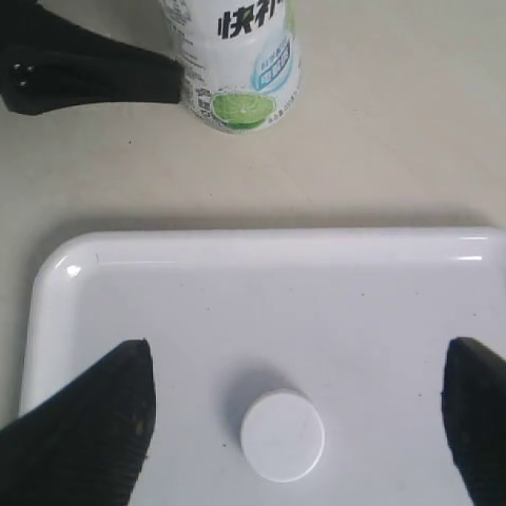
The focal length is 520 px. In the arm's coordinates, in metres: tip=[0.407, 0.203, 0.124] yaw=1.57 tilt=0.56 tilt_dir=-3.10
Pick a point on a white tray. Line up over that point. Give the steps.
White tray: at (381, 296)
Going straight down, the gripper lands at: (299, 357)
Gap right in the image ≈ 0.043 m
Gap up in the image ≈ 0.032 m
Image right, in the arm's axes = (cos(yaw), sin(yaw)) = (cos(1.57), sin(1.57)) = (0.001, 1.000)
Image up, in the arm's axes = (-sin(yaw), cos(yaw)) = (-1.000, 0.001)
Move = gap right × image right + gap up × image up = 0.043 × (0.001, 1.000) + 0.032 × (-1.000, 0.001) = (-0.032, 0.043) m
Target = tip + move = (0.407, 0.203) + (-0.032, 0.043) = (0.375, 0.246) m
Length of the move = √((-0.032)² + 0.043²) = 0.054 m
Lined up to begin with (within 0.02 m)? 0.054 ≥ 0.02, so no
